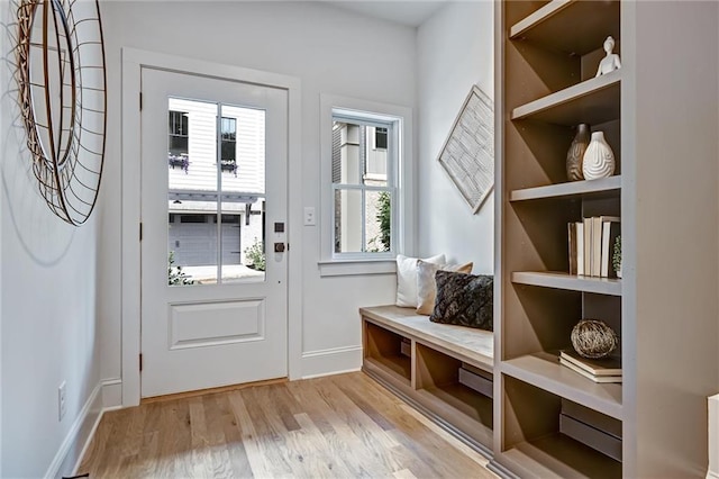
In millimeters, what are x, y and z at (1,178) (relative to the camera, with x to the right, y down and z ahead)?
(-912, -156, 1006)

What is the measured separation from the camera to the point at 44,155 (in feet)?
4.07

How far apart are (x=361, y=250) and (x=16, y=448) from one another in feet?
7.10

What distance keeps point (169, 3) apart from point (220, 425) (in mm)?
2415

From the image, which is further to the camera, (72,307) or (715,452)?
(72,307)

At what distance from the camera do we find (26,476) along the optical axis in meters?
1.16

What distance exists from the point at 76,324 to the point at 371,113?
2.21 m

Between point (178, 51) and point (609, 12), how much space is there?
2.23 m

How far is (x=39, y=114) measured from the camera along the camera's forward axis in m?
1.25

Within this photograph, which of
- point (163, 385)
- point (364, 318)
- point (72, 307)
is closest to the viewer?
point (72, 307)

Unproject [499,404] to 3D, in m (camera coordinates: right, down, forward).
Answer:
(0.58, 0.68, 1.62)

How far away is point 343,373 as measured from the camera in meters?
2.78

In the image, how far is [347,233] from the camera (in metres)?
2.92

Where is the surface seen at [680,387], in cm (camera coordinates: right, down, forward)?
(107, 49, 132)

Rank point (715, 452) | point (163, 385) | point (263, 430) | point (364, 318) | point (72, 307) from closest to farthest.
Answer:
point (715, 452), point (72, 307), point (263, 430), point (163, 385), point (364, 318)

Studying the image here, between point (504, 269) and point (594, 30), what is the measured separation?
1.01m

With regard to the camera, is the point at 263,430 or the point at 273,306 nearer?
the point at 263,430

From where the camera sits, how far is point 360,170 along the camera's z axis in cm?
296

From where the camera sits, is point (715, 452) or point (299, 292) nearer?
point (715, 452)

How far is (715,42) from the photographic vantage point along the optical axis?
4.73 ft

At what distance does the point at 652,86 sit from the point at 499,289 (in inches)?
34.1

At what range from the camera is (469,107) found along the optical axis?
8.56ft

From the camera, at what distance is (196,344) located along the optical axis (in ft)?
7.93
